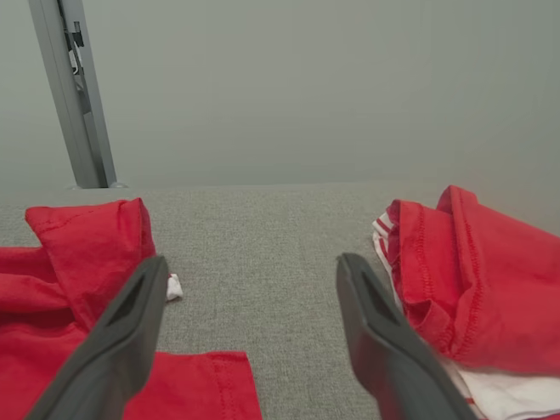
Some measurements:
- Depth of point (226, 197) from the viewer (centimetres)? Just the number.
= 42.0
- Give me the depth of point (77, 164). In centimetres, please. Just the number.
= 71.3
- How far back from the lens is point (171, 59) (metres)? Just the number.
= 0.649
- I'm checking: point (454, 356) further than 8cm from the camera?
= yep
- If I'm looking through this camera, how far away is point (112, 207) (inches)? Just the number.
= 9.7
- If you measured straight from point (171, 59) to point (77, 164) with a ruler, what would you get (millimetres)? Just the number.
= 250
